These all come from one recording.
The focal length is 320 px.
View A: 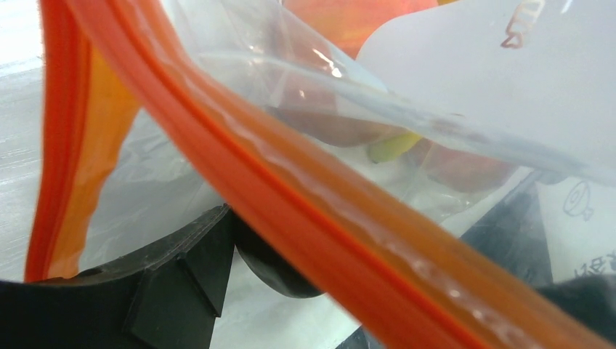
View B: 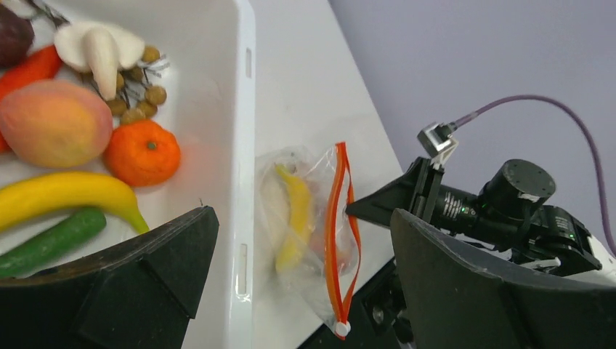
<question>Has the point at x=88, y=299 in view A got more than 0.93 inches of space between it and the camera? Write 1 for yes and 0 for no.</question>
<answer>1</answer>
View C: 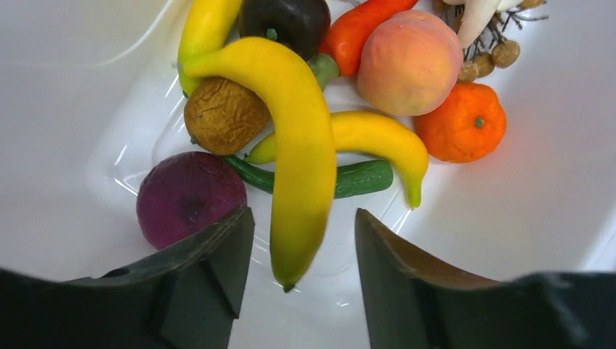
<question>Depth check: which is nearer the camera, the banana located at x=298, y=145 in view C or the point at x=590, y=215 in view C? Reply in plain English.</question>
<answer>The banana located at x=298, y=145 in view C is closer to the camera.</answer>
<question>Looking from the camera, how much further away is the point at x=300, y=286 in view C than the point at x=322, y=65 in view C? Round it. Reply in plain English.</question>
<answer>2 inches farther.</answer>
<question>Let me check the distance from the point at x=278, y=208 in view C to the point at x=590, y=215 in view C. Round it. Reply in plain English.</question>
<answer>Around 8 inches.</answer>
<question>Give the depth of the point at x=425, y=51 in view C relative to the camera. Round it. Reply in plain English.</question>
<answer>Estimated at 8 inches.</answer>
